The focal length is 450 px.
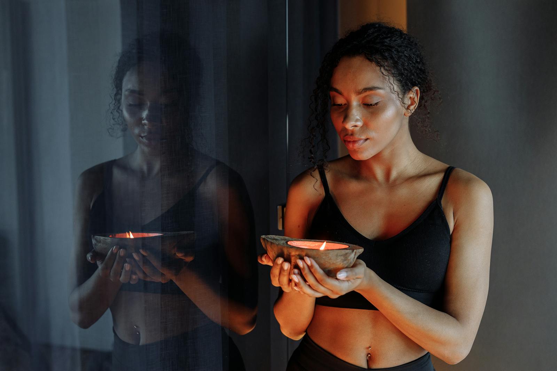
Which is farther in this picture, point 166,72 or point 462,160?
point 462,160

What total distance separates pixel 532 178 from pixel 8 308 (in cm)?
171

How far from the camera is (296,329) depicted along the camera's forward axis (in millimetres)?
1178

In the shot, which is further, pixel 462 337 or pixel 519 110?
pixel 519 110

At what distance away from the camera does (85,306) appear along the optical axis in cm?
66

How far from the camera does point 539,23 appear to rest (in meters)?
1.62

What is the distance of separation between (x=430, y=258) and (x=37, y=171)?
0.84m

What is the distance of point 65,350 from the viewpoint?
64 centimetres

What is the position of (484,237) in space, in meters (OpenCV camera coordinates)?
(0.50, 0.12, 1.08)

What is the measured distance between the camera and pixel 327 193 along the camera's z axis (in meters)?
1.21

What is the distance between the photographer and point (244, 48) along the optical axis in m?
1.25

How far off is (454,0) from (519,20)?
0.25m

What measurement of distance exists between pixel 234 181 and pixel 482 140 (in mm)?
1072

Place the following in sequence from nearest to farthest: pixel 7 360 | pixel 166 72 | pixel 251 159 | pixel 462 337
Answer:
pixel 7 360 → pixel 166 72 → pixel 462 337 → pixel 251 159

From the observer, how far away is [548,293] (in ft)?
5.47

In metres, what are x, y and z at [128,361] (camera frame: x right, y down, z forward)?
(-0.26, 0.30, 0.78)

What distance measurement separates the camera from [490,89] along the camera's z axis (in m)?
1.69

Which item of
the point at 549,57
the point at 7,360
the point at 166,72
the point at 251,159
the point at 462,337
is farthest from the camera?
the point at 549,57

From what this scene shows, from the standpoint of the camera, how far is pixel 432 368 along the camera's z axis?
1.15 metres

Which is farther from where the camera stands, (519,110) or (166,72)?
(519,110)

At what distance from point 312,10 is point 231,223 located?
1.05 metres

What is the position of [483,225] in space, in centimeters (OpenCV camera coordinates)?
(49, 10, 108)

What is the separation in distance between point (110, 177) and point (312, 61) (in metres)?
1.25
